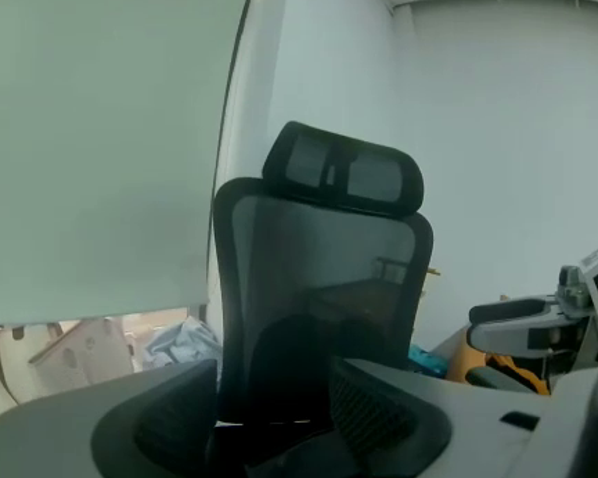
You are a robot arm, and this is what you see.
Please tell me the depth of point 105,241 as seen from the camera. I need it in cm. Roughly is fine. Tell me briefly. That's 44 cm.
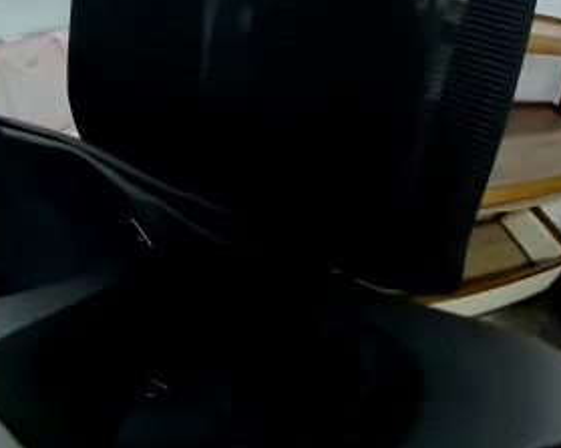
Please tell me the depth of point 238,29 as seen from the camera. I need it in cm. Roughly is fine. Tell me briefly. That's 21 cm.
